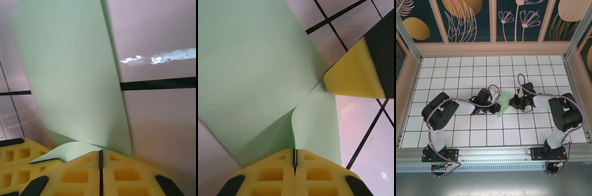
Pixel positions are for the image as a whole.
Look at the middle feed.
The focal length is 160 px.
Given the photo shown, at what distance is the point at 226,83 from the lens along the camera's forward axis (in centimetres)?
8.8

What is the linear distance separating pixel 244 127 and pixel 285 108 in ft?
0.093

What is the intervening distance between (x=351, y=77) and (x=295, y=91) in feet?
0.121

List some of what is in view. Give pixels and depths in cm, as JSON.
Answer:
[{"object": "creased mint paper", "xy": [236, 69], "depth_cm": 9.2}]

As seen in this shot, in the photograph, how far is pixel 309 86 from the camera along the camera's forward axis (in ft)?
0.389

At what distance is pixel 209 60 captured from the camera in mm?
85

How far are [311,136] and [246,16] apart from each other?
9.0 cm

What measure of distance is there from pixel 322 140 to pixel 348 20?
0.125m

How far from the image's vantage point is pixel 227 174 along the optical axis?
7.8 centimetres

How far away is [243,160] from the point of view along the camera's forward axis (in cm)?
8.4

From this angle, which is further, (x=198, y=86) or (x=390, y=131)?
(x=390, y=131)

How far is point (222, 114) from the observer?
0.083m

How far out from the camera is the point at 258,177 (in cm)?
6.5

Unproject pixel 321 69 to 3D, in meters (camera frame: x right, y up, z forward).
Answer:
(0.020, 0.022, 0.129)

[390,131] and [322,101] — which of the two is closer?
[322,101]

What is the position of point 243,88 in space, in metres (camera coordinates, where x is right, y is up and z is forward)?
(-0.030, 0.005, 0.092)

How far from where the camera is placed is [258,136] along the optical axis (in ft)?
0.298

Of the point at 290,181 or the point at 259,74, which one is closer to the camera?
the point at 290,181
